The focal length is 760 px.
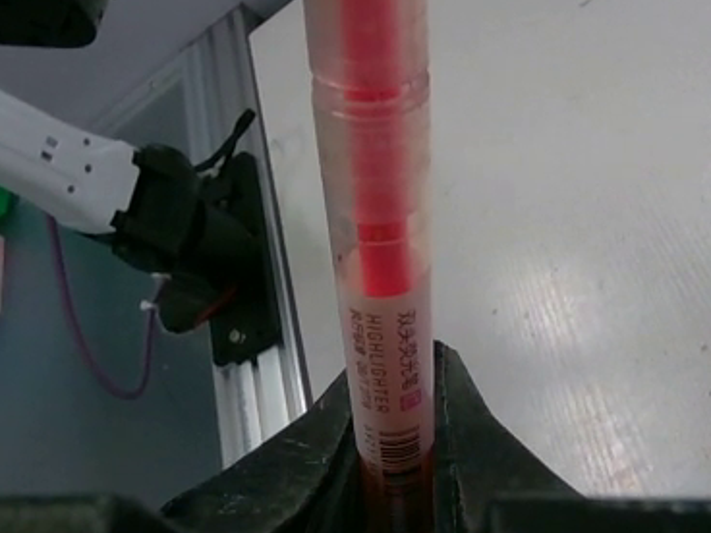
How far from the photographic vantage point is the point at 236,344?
646 mm

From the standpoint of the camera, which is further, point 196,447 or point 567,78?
point 196,447

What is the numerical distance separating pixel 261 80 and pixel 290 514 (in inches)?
28.67

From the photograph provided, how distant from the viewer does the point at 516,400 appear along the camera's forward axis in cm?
48.3

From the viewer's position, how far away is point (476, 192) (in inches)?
21.89

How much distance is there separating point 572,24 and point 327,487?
1.756 ft

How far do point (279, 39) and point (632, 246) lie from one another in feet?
1.462

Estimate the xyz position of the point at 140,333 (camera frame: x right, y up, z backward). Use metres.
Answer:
(-0.203, -0.063, -0.747)

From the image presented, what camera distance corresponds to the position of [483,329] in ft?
1.689

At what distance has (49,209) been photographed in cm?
53.8

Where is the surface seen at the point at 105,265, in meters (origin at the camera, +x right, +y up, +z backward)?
(-0.259, 0.001, -0.823)

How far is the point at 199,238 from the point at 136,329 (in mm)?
179

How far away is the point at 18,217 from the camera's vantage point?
97.6 cm

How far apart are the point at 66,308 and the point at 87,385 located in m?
0.096

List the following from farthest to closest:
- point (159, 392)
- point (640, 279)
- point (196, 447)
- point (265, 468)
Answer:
point (159, 392)
point (196, 447)
point (640, 279)
point (265, 468)

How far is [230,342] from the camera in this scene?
651 millimetres

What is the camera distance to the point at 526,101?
1.817 ft

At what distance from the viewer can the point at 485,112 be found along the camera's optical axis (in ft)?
1.886

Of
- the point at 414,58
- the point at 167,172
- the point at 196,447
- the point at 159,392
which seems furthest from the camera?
the point at 159,392

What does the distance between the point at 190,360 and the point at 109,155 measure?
0.216 meters

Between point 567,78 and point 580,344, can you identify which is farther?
point 567,78

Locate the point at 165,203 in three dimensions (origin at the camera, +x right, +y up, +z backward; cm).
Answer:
(-14.0, 4.7, -58.3)
